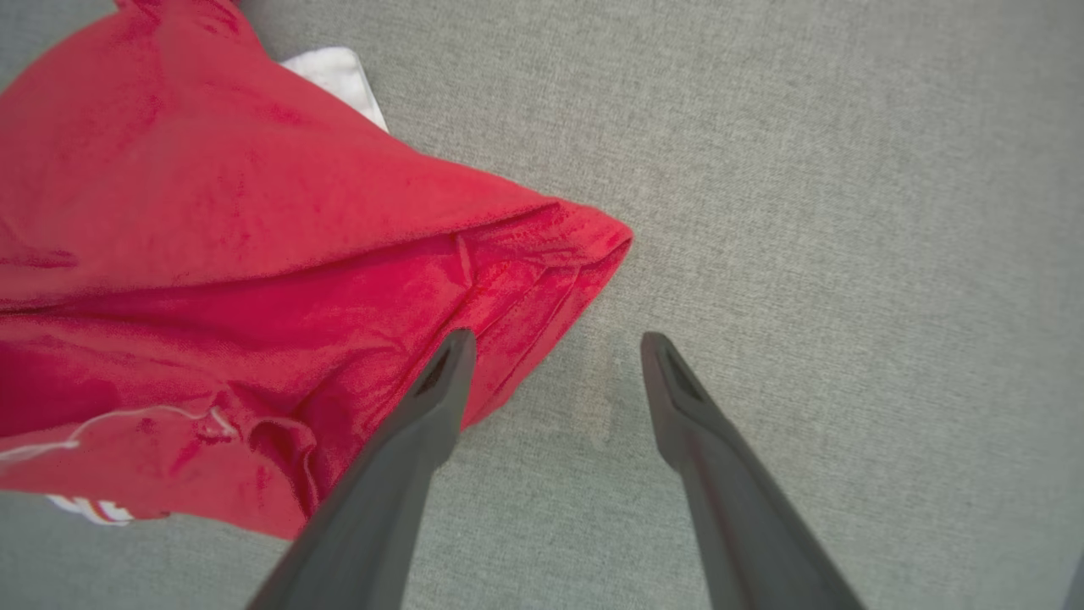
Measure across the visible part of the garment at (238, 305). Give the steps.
Physical span ≈ 15.6 cm
Opposite edges: (124, 507), (351, 107)
Apparent span = √((351 − 124)² + (507 − 107)²) = 460 px
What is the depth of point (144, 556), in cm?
16.5
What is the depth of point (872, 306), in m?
0.162
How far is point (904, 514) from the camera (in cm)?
16.4
